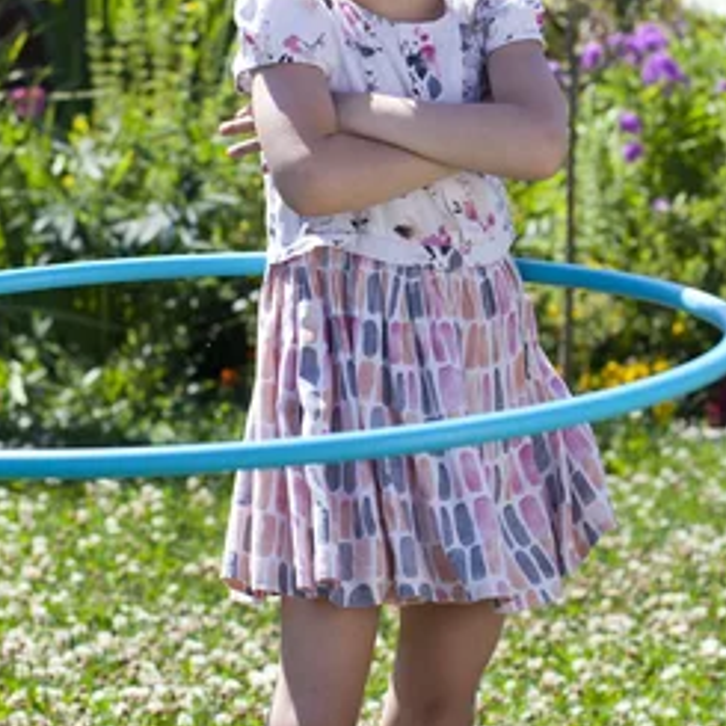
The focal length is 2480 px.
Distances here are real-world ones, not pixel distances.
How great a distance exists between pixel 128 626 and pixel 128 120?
2818 mm

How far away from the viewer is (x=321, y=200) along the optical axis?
102 inches

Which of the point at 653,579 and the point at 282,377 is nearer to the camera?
the point at 282,377

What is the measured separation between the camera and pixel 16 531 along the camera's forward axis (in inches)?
209

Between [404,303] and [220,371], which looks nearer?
[404,303]

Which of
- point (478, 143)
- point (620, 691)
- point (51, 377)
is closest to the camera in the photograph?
point (478, 143)

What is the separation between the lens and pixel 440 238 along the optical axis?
2727 mm

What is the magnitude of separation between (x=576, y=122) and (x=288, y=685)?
4.39m

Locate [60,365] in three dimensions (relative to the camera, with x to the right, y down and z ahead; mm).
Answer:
(-821, 8, 6719)

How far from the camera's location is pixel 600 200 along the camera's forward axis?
290 inches

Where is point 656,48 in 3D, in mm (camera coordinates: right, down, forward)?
(902, -966, 7628)

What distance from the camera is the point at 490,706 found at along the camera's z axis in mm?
4165

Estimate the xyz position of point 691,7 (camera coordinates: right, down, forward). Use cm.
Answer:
(108, -117, 814)

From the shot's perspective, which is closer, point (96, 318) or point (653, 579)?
point (653, 579)

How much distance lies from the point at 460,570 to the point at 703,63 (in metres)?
5.35

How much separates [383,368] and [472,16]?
435 mm

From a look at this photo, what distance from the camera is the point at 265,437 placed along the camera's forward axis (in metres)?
2.70

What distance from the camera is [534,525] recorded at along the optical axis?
2.77m

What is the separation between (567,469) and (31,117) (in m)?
4.86

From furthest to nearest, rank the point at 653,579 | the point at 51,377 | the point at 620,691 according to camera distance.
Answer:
1. the point at 51,377
2. the point at 653,579
3. the point at 620,691

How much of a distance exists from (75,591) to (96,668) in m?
0.55

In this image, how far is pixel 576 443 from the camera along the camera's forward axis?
287 cm

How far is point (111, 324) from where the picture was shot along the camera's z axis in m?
6.88
